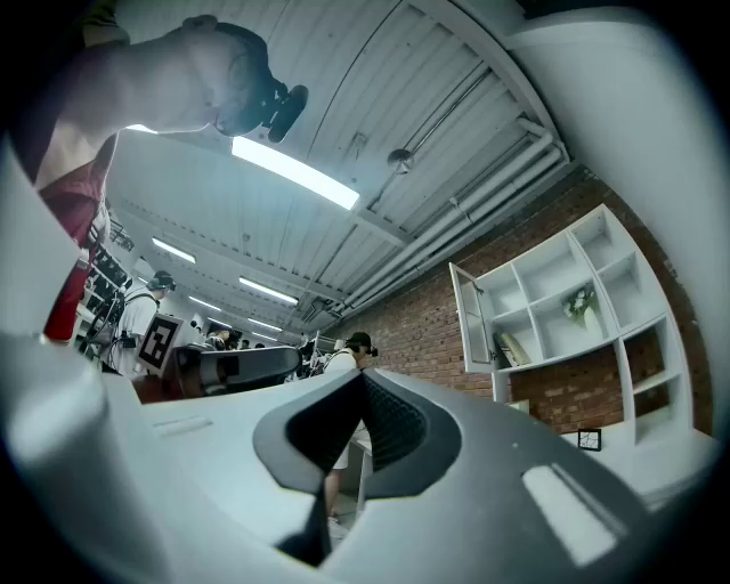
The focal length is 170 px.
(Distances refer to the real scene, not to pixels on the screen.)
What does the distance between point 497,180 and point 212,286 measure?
19.850 feet

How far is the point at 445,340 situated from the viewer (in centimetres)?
151.0

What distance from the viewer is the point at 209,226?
219.4 centimetres

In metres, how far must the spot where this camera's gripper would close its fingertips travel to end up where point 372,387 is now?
0.018

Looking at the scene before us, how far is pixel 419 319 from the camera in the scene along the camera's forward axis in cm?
191.8

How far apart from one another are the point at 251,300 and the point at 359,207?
13.572ft

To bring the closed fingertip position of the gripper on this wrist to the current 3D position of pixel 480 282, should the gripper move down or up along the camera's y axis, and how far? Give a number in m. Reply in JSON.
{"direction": "up", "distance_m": 0.085}

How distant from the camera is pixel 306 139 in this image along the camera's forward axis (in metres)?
1.236

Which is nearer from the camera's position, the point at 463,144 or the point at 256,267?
the point at 463,144

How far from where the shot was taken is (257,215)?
201.9 centimetres

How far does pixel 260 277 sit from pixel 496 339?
3915 mm

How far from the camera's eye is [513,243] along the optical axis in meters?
1.185

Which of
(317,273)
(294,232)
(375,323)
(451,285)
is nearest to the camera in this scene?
(451,285)

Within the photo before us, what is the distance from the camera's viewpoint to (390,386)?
0.085 meters

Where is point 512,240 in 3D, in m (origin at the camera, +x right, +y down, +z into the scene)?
(1.269, -0.403, 1.200)

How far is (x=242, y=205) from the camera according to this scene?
188.7cm

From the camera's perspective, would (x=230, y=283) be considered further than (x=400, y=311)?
Yes

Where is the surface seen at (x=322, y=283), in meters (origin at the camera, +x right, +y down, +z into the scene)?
(-0.865, -0.064, 3.343)

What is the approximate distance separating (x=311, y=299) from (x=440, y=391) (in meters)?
4.000

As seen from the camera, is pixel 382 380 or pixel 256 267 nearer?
pixel 382 380

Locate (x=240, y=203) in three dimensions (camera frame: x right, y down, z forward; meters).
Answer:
(-1.668, -1.102, 1.857)

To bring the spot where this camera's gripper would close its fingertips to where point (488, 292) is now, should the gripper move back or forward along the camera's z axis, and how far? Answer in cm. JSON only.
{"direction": "forward", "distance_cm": 107.6}

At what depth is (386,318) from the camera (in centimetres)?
251.9

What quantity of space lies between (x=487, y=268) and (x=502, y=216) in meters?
0.533

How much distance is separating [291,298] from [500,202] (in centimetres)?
330.8

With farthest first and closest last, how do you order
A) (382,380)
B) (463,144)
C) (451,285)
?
(451,285)
(463,144)
(382,380)

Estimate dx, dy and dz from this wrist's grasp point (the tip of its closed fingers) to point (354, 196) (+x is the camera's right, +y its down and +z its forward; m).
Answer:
(-0.093, -0.817, 1.257)
